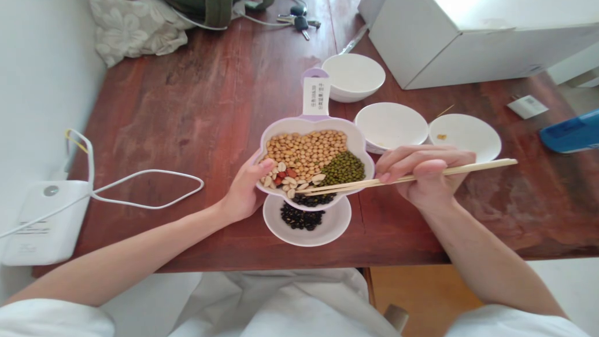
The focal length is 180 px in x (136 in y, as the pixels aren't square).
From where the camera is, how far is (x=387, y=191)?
13.00 inches

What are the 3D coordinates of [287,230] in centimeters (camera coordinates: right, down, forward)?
(-1.8, 11.8, 25.3)

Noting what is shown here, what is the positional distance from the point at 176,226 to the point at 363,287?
44.8 centimetres

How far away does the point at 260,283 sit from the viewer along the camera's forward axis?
0.34 m

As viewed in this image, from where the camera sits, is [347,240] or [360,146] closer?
[360,146]

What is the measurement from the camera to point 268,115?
0.36 meters

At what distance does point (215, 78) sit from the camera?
38.2cm

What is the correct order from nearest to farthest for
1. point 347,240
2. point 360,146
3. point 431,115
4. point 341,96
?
point 360,146, point 347,240, point 341,96, point 431,115

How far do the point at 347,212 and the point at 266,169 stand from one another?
140 millimetres

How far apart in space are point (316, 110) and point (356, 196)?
0.661ft

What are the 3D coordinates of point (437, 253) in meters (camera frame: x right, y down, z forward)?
(0.219, 0.181, 0.299)

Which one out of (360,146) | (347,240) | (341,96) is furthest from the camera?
(341,96)

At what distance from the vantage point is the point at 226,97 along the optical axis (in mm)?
368

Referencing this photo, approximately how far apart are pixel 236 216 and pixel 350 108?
0.35 meters

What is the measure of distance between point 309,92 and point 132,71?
0.41 m

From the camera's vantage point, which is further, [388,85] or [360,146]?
[388,85]

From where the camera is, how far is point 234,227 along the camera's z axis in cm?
27.2

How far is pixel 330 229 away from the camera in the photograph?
25.4cm

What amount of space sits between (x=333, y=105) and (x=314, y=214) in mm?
292

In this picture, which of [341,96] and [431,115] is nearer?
[341,96]

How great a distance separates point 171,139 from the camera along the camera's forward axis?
31.5 cm

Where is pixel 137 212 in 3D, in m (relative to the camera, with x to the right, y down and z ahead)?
(-0.255, 0.092, 0.262)

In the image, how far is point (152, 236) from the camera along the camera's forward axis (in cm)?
20.6
